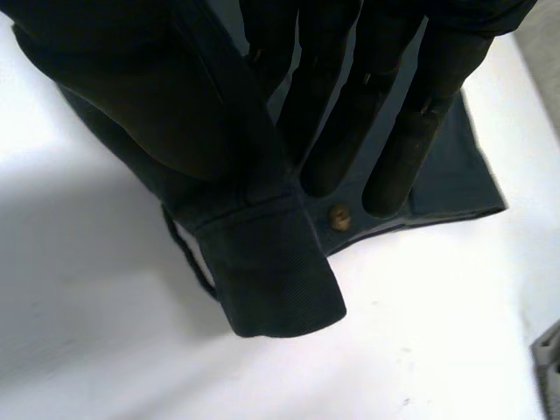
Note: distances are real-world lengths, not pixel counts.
Q1. what is distance between the spot at (355, 299) and the spot at (545, 122)
A1. 59.3 cm

Q2. What's the range from the camera to the spot at (384, 262)?
A2. 26.8 cm

Q3. How far is the spot at (52, 237) from where the picture was taken?
A3. 16.1 cm

Q4. Which is more close to camera, the spot at (378, 367) or the spot at (545, 122)?
A4. The spot at (378, 367)

Q5. How far does the spot at (220, 405) lie from the point of view of this shot?
A5. 17.9 cm

